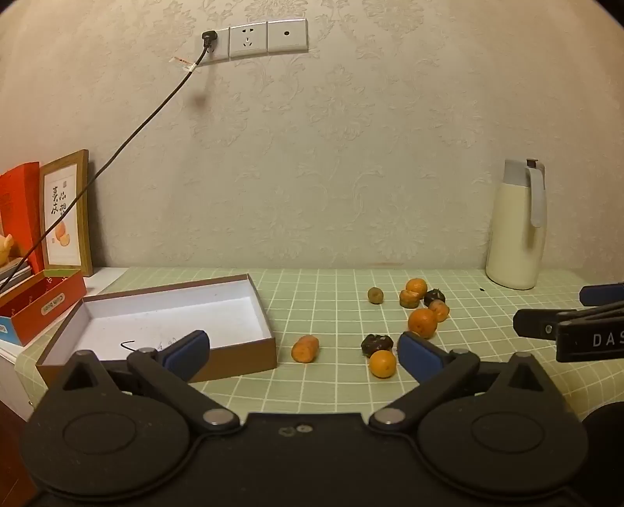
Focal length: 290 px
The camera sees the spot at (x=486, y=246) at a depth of 61.3 cm.
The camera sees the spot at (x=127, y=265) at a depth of 70.9 cm.
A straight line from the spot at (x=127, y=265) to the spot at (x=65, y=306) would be 26.8 cm long.
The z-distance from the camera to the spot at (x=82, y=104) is 55.3 cm.
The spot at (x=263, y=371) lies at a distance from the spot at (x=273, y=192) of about 40.3 cm.
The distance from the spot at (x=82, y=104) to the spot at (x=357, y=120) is 76.9 cm.
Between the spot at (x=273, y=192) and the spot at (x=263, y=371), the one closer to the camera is the spot at (x=263, y=371).
